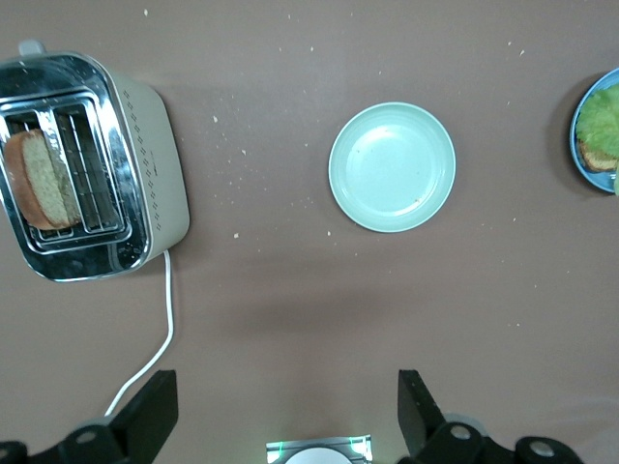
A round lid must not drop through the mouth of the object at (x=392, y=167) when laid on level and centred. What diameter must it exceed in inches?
7 inches.
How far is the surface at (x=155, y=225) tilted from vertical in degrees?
1°.
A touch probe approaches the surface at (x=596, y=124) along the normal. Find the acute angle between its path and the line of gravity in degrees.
10°.
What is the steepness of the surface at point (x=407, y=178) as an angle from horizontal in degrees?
1°.
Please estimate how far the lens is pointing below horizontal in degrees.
79°.
